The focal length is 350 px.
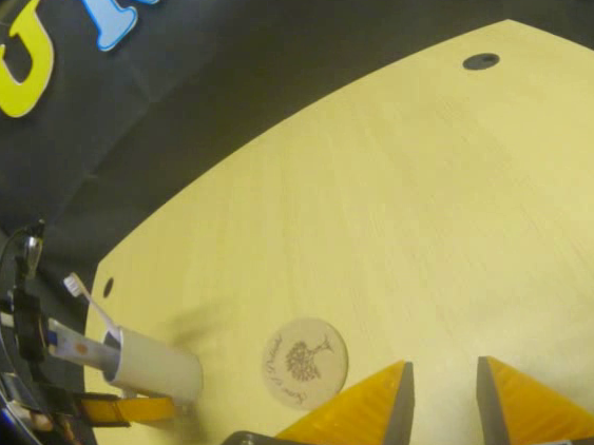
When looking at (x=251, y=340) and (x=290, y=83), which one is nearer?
(x=251, y=340)

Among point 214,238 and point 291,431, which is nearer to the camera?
point 291,431

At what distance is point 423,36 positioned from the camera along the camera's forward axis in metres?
0.490

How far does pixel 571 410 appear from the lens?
6.8cm

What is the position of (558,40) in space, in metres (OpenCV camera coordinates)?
(0.324, -0.307, 0.321)

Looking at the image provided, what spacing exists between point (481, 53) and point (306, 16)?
28.1cm

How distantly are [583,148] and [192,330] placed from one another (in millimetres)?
463

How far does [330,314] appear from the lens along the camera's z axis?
10.92 inches

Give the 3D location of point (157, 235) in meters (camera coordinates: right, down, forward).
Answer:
(-0.290, 0.023, 0.668)

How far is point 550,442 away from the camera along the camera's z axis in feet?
0.189

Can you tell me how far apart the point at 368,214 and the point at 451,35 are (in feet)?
1.418

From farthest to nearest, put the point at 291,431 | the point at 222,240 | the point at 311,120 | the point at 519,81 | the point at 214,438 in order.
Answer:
1. the point at 311,120
2. the point at 222,240
3. the point at 519,81
4. the point at 214,438
5. the point at 291,431

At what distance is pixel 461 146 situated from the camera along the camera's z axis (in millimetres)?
301

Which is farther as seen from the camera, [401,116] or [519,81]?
[401,116]

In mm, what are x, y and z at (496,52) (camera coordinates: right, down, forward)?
(252, -285, 380)

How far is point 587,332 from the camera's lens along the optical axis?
14.0cm

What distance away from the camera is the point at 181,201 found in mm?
685

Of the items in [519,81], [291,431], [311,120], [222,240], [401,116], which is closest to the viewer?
[291,431]

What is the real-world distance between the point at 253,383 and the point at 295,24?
554 millimetres

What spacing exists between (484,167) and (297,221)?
0.207 metres

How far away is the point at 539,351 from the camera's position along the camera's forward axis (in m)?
0.155

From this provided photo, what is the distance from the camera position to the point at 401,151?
0.352 m

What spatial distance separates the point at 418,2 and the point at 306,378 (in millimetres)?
600
